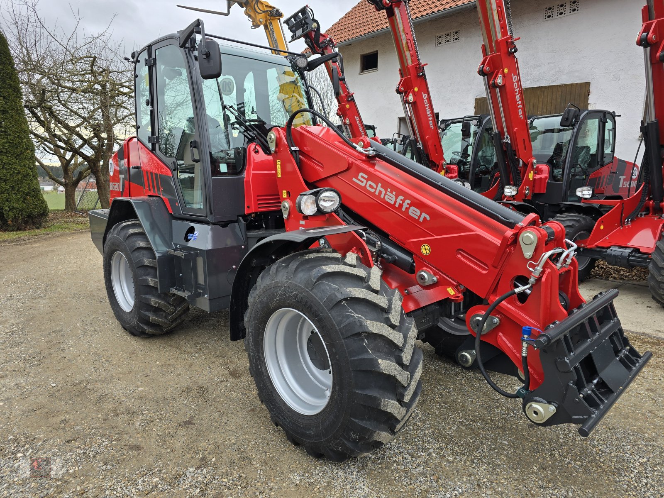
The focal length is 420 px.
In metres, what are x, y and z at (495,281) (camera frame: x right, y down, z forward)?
(0.89, 0.18, 2.29)

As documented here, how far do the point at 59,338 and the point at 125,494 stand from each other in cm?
264

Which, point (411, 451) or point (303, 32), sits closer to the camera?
point (411, 451)

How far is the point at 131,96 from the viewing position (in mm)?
12070

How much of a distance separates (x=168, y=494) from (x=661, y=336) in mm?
4625

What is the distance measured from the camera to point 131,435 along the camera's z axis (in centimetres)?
264

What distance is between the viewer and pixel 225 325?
4480mm

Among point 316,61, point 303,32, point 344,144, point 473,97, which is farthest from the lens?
point 473,97

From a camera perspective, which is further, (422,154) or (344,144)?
(422,154)

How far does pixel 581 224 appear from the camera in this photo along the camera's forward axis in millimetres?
5969

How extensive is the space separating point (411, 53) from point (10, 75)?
9708 millimetres

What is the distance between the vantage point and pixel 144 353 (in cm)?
382

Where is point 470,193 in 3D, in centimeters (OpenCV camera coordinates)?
(84, -34, 254)

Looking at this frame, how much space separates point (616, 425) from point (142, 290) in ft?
12.3

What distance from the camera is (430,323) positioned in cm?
269

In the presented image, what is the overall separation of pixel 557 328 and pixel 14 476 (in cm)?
295

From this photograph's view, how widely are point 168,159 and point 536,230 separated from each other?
10.1 feet

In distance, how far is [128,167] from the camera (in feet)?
14.8

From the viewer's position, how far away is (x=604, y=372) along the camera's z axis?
2154 mm

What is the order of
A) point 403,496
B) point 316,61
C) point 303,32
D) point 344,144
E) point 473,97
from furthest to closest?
point 473,97
point 303,32
point 316,61
point 344,144
point 403,496

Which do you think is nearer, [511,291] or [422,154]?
[511,291]

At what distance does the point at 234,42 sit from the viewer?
11.6ft

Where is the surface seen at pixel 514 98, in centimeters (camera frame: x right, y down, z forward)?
(281, -232, 648)
